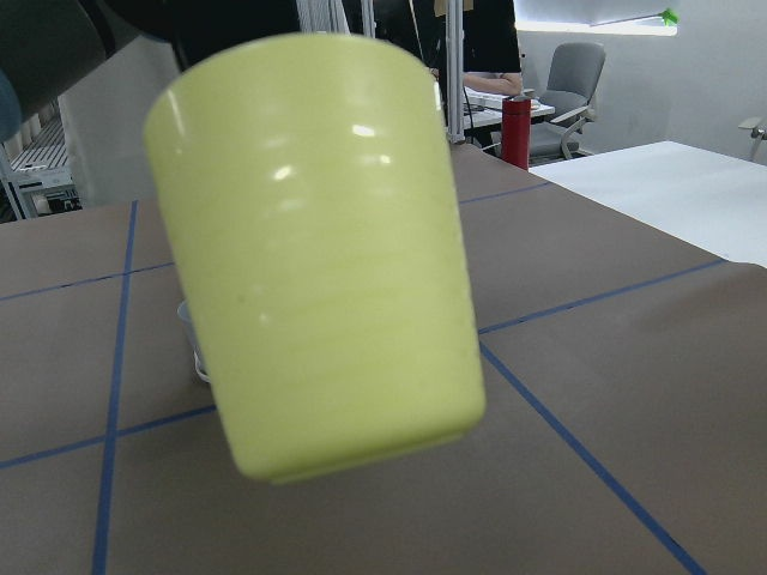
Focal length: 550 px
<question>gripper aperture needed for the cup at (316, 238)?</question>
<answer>approximately 78 mm</answer>
